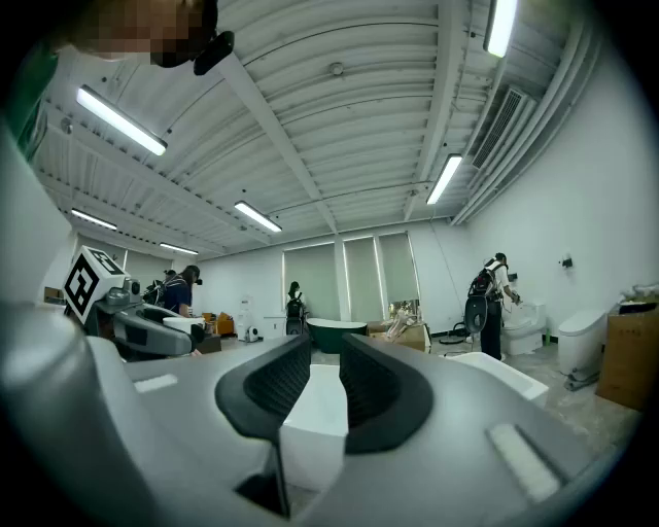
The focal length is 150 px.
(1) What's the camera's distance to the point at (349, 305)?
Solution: 3.67m.
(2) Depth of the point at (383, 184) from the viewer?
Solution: 2.53m.
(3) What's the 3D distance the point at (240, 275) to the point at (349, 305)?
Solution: 3.49m.
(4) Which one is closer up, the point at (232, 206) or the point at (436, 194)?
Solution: The point at (436, 194).
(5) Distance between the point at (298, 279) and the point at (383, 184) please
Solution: 3.10m.
